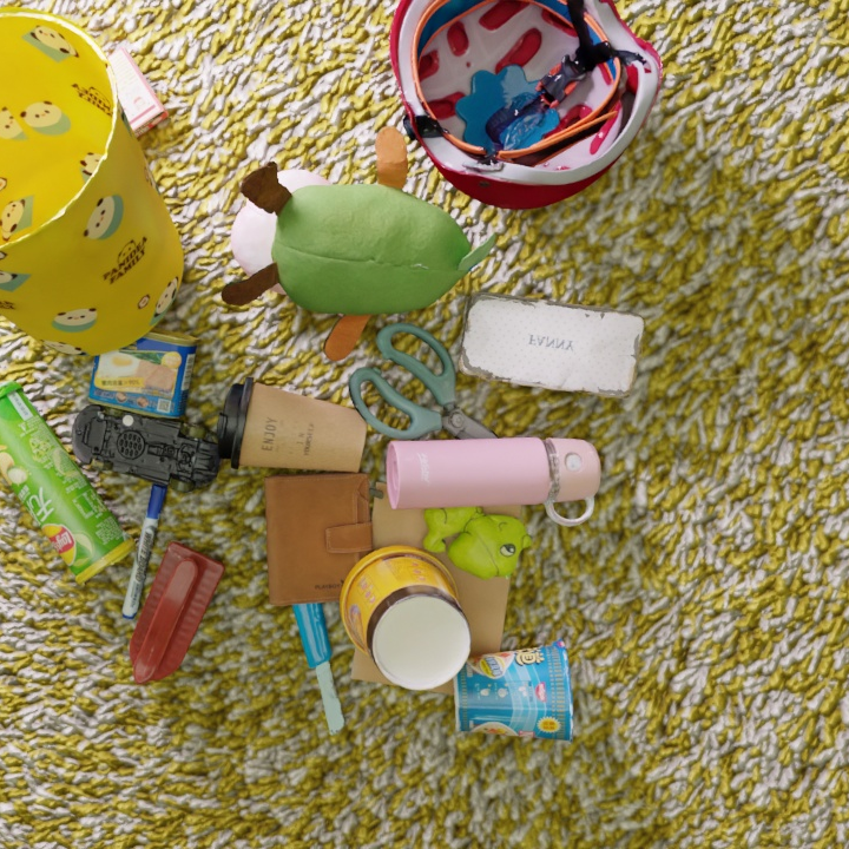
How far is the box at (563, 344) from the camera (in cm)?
104.1
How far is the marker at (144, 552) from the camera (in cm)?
113.0
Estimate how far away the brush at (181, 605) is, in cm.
110.5
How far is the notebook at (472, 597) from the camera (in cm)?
110.0
